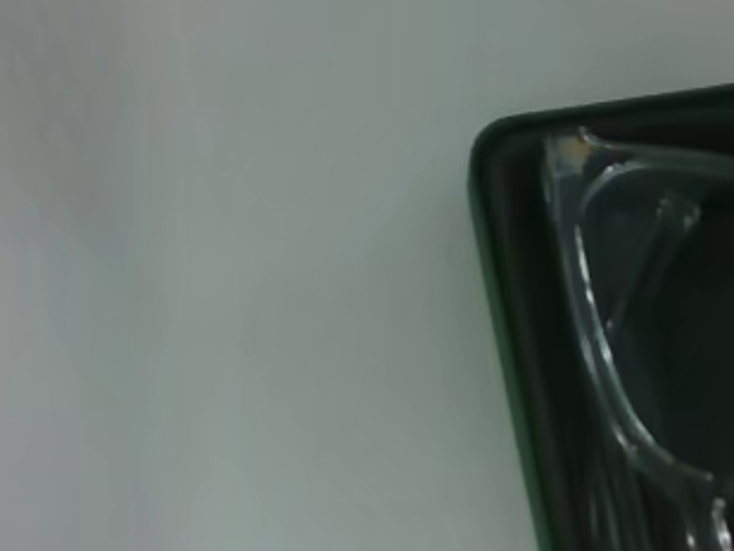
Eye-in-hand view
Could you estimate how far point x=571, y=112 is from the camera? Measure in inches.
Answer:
9.8 in
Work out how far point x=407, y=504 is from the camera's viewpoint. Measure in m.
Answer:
0.238 m
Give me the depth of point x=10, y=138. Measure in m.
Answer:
0.268 m
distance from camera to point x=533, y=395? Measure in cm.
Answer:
22.6 cm
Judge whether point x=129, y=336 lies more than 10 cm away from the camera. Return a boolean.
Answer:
true
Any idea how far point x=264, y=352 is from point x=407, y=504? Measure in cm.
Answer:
3.7 cm
